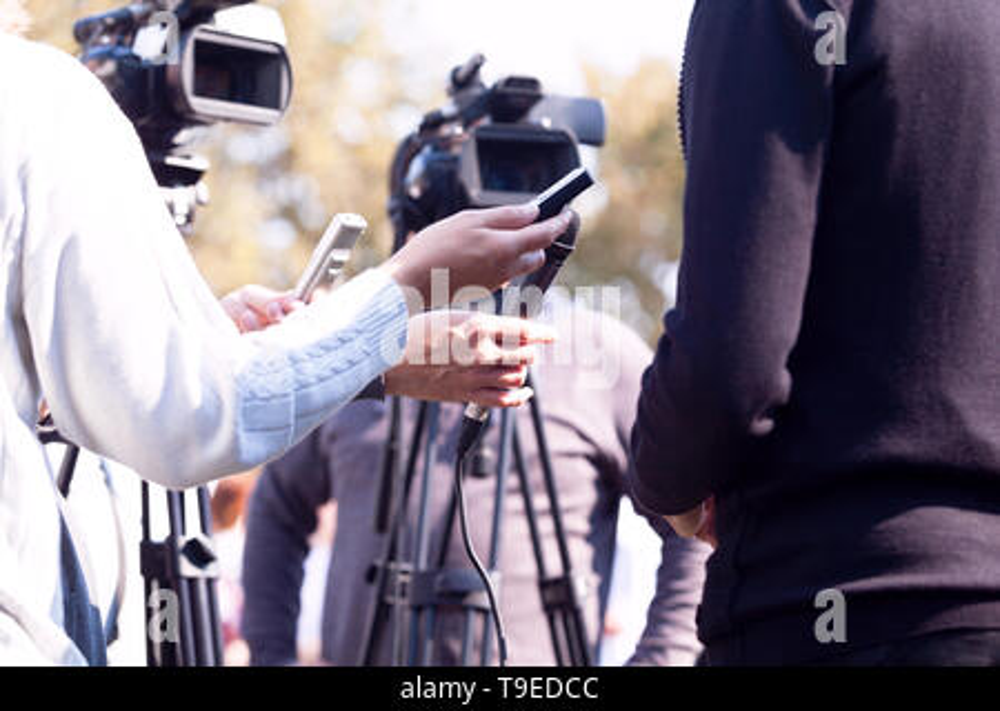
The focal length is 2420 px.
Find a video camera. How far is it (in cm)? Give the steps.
Position in the image: (487, 147)
Edges: (390, 192), (598, 101)
Size in pixels = sqrt((598 - 390)^2 + (192 - 101)^2) = 227 px
Real size: about 25.9 cm
Depth = focal length * real size / size in pixels = 2420 * 25.9 / 227 = 276.1 cm
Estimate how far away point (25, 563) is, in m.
1.61
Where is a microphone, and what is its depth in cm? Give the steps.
Position in the image: (525, 312)
Edges: (458, 456), (592, 181)
Size in pixels = sqrt((592 - 458)^2 + (456 - 181)^2) = 306 px
Real size: about 24.5 cm
Depth = focal length * real size / size in pixels = 2420 * 24.5 / 306 = 193.8 cm
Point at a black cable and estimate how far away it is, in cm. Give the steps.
Position in the image: (476, 561)
Edges: (458, 449), (505, 665)
Size in pixels = sqrt((505 - 458)^2 + (665 - 449)^2) = 221 px
Real size: about 17.4 cm
Depth = focal length * real size / size in pixels = 2420 * 17.4 / 221 = 190.5 cm
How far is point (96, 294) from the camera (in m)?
1.58
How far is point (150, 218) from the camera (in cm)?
161.6
